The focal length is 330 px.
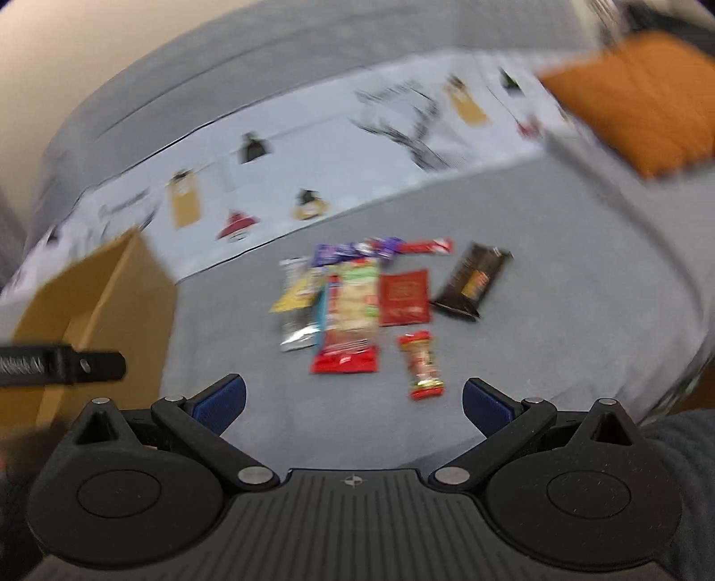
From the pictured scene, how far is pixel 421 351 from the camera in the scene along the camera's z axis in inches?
12.22

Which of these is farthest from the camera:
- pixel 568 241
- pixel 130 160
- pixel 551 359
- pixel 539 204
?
pixel 130 160

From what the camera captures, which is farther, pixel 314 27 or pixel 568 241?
pixel 314 27

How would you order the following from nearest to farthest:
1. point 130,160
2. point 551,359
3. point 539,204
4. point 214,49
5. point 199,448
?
1. point 199,448
2. point 551,359
3. point 539,204
4. point 214,49
5. point 130,160

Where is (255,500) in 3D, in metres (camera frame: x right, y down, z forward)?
(-0.018, 0.035, 0.049)

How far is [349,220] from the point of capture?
20.13 inches

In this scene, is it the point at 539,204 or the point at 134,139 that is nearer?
the point at 539,204

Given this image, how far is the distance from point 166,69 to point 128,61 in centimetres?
20.2

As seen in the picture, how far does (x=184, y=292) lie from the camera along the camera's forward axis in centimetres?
50.1

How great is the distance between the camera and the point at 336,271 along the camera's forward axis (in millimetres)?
386

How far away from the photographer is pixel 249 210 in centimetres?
56.8

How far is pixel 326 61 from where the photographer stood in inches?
21.77

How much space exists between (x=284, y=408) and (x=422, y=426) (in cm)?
13.2

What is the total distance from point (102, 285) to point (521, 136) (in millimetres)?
835

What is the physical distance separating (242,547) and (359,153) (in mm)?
624

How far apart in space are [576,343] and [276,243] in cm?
44.0

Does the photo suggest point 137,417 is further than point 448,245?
No

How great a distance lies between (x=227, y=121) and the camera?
56.6 cm

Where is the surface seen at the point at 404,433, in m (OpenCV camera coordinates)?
(0.039, 0.110, 0.261)

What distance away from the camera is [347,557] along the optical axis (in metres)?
0.038

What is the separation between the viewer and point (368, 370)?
31.0cm

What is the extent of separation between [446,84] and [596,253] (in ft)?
1.543

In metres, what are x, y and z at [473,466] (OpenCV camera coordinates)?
(0.024, 0.034, 0.060)
